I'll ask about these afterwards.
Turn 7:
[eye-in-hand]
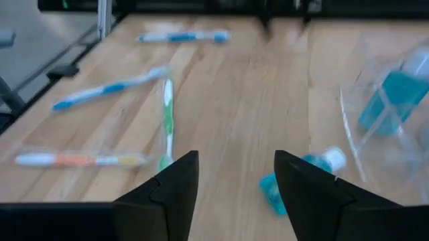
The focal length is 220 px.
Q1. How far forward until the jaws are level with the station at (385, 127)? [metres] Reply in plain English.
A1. 0.131 m or so.

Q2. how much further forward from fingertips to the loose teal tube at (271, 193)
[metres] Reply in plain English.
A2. Approx. 0.072 m.

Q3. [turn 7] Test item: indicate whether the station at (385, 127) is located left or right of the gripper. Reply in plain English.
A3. Looks like right.

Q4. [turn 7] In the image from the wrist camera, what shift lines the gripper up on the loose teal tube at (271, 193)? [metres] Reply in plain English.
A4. Shift 0.042 m to the right and 0.080 m down.

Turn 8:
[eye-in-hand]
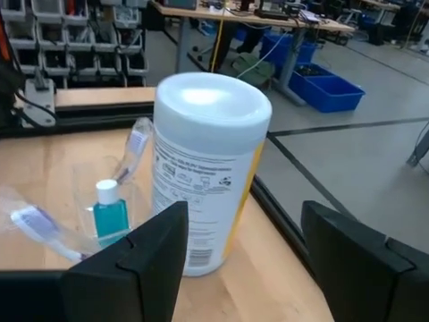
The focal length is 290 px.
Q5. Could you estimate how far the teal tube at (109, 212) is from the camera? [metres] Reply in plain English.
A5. 0.319 m.

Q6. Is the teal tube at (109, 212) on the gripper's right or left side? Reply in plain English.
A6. That's left.

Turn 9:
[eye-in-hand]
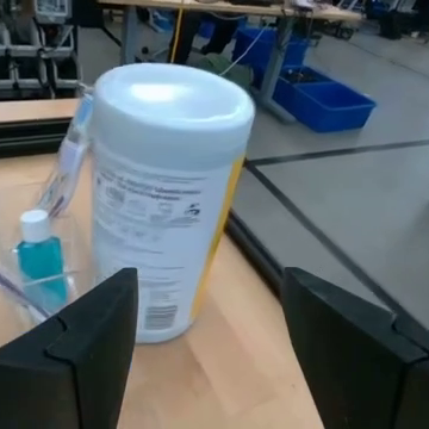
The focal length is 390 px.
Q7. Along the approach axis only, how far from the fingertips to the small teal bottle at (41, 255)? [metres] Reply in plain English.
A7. Around 0.187 m to go.

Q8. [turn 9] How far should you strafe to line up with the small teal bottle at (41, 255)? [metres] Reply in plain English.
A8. Looks like 0.118 m to the left.

